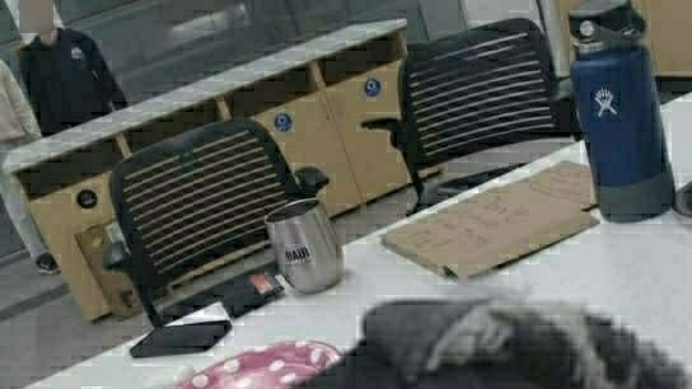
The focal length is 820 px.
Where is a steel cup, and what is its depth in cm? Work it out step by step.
Pixel: (303, 245)
Opposite edges: (291, 203), (321, 291)
Span in pixels = √((321 − 291)² + (291 − 203)²) = 93 px
True span ≈ 11.5 cm
Depth = focal length × true span / span in pixels = 820 × 11.5 / 93 = 101.4 cm
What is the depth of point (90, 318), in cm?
374.0
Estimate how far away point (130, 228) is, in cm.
178.9
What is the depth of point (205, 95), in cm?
342.6
